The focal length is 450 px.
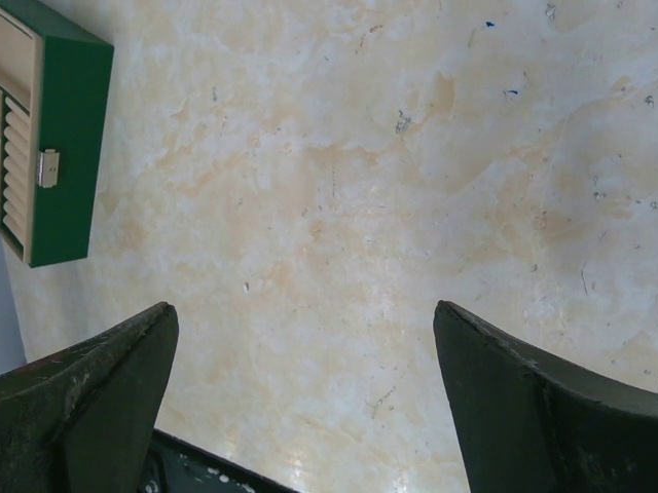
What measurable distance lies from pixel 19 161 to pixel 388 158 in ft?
1.219

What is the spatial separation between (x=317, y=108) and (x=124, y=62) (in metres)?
0.217

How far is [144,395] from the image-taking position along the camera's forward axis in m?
0.117

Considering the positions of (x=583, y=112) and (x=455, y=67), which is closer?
(x=583, y=112)

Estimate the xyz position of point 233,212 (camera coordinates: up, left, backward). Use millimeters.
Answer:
(26, 72, -336)

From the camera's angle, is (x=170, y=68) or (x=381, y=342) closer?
(x=381, y=342)

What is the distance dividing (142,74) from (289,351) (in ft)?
0.864

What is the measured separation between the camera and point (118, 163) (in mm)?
417

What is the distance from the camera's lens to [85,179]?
1.429 feet

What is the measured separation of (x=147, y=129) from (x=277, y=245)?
171 millimetres

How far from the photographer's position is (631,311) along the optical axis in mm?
198

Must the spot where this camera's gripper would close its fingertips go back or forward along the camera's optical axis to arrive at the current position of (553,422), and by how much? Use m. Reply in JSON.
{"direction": "back", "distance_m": 0.072}

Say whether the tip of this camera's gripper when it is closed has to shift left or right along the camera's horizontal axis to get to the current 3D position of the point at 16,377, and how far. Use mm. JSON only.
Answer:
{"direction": "left", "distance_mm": 52}

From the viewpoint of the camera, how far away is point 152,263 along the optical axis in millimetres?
413

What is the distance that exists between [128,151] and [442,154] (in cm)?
30.1

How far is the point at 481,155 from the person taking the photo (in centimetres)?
22.5

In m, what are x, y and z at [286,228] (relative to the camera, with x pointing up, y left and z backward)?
(0.012, 0.030, -0.308)

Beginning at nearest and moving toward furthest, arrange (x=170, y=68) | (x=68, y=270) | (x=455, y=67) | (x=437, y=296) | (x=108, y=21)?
(x=455, y=67) < (x=437, y=296) < (x=170, y=68) < (x=108, y=21) < (x=68, y=270)

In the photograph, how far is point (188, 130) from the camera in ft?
1.150

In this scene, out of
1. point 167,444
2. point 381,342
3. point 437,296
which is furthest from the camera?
point 167,444

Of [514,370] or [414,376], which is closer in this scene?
[514,370]

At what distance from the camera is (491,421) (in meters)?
0.102

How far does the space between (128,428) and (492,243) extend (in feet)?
0.609

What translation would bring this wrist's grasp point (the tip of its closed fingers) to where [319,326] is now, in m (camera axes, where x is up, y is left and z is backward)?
(-0.033, -0.001, -0.157)

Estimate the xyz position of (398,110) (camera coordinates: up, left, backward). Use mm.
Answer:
(75, -38, -246)

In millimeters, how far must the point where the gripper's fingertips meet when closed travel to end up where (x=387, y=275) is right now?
127

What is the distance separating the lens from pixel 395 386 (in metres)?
0.278
